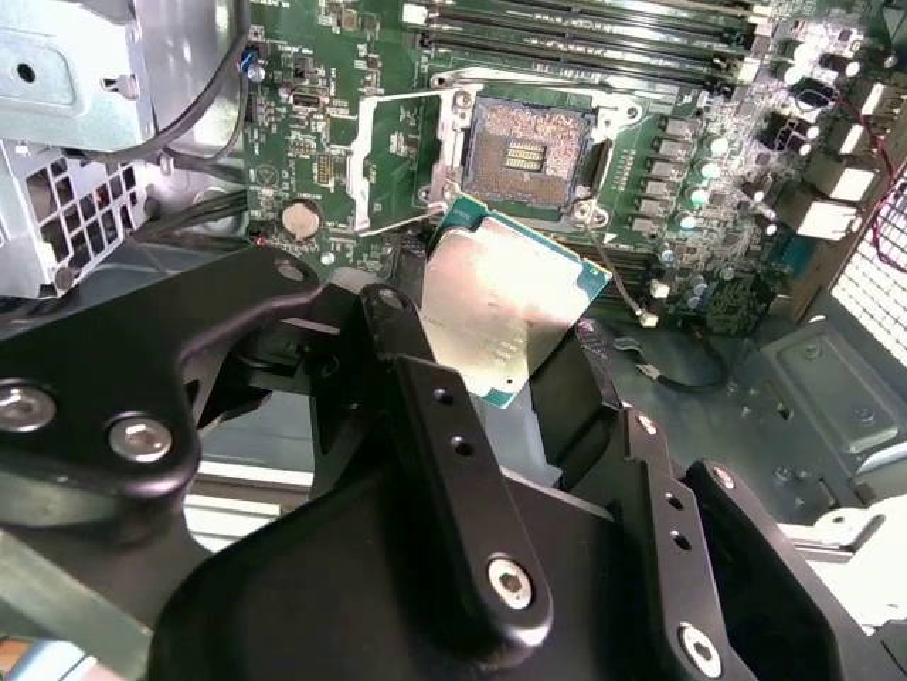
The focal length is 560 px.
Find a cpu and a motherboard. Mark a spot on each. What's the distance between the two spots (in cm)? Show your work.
Cpu: pixel (498, 290), depth ≈ 14.4 cm
Motherboard: pixel (306, 129), depth ≈ 28.1 cm
Gap in the image plane ≈ 12.5 cm
Depth gap = 28.1 − 14.4 = 13.7 cm
Distance = √(gap in the image plane² + depth gap²) = √(12.5² + 13.7²) = 18.5 cm
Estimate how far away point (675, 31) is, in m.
0.248
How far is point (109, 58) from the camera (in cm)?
18.9
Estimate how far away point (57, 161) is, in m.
0.239
